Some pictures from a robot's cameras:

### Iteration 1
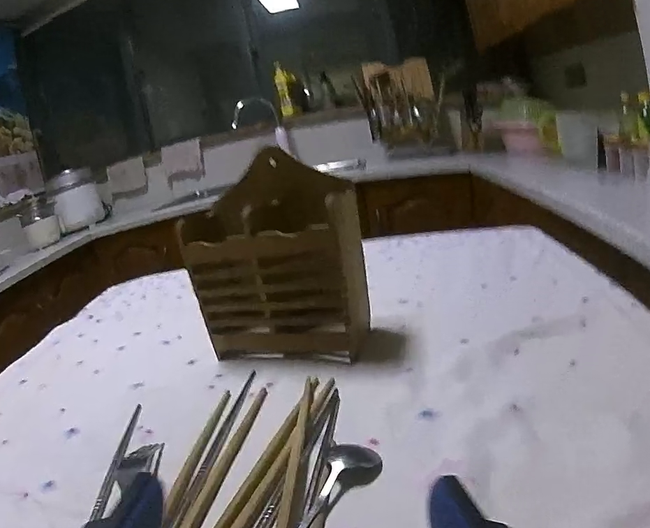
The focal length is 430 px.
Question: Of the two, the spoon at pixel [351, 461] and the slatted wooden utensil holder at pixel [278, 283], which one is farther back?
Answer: the slatted wooden utensil holder

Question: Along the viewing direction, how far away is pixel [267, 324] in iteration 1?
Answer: about 0.37 m


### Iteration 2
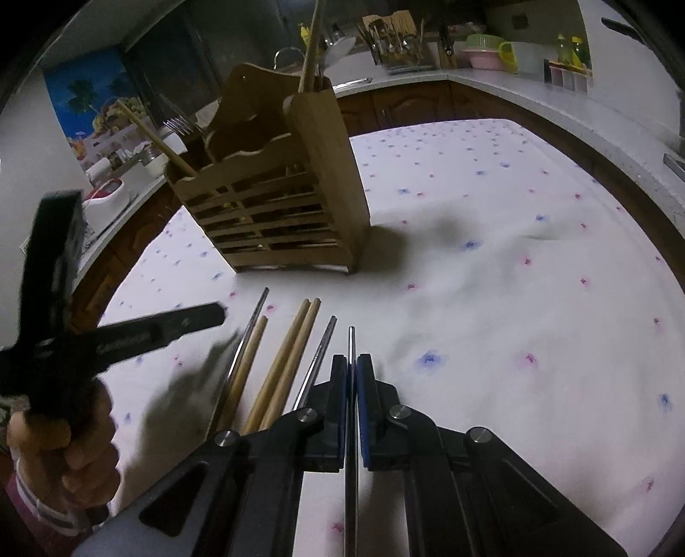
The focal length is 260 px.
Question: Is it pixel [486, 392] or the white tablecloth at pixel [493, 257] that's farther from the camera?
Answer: the white tablecloth at pixel [493, 257]

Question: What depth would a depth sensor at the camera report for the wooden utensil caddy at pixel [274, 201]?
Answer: about 0.17 m

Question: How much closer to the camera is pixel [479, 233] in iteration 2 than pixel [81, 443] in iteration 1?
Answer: 0.10 m


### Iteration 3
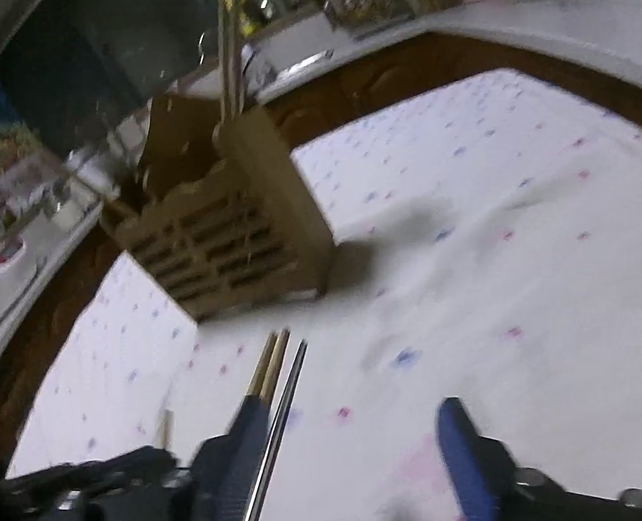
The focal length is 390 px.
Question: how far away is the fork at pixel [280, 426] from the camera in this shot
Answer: about 0.20 m

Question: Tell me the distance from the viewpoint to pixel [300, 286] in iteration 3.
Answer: about 0.28 m

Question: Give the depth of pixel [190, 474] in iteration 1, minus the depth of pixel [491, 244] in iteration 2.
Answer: 0.06 m

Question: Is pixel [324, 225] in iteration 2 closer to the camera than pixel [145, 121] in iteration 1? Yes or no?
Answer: yes

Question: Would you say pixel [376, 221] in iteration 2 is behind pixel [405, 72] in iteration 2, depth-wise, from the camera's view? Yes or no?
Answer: no

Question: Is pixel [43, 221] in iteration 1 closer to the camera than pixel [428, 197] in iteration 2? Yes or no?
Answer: no

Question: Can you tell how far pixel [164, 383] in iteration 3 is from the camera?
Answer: about 0.30 m

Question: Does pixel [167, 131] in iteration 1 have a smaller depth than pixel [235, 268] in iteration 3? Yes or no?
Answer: no

